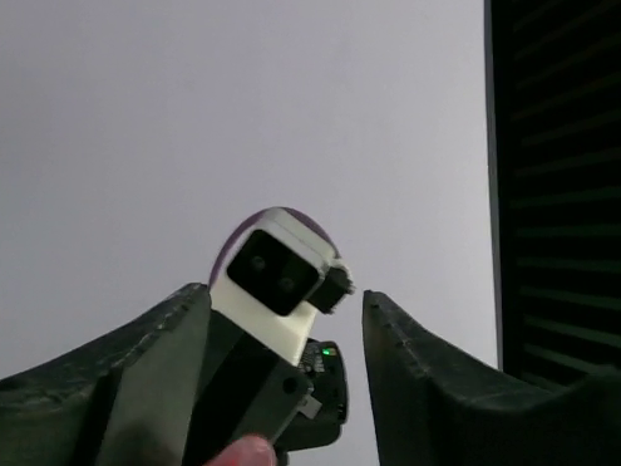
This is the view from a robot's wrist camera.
Comparing point x=323, y=303 with point x=369, y=230, the object at greater depth is point x=369, y=230.
Point x=291, y=52 and point x=323, y=303 sit about 0.577 m from each other.
The picture puts point x=222, y=86 at a depth of 0.721 m.
The distance from the camera to point x=291, y=52 is 0.742 m.
Point x=39, y=158 appears at a camera distance of 0.667 m.
Point x=178, y=151 is at a depth of 0.706 m.
Judging by eye, point x=321, y=131 is 0.749 m from the camera.
